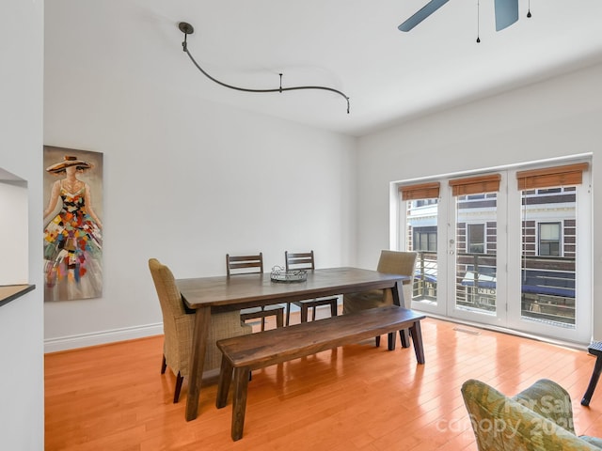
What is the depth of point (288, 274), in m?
2.68
